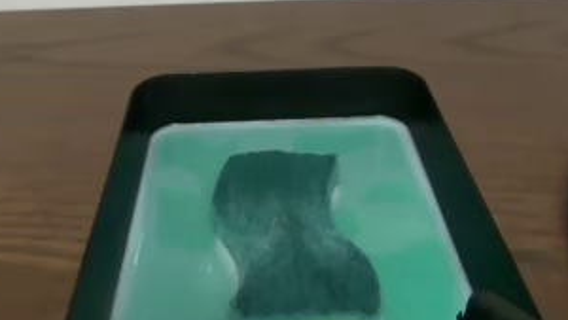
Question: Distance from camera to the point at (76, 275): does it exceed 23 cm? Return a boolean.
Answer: true

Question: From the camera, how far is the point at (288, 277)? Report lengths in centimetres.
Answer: around 31.3 cm

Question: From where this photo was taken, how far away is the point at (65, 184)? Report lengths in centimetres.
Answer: around 37.5 cm

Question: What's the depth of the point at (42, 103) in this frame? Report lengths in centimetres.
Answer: around 45.4 cm

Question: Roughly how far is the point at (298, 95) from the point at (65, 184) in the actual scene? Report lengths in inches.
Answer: around 6.3 in

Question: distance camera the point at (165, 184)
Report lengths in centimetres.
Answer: around 37.1 cm

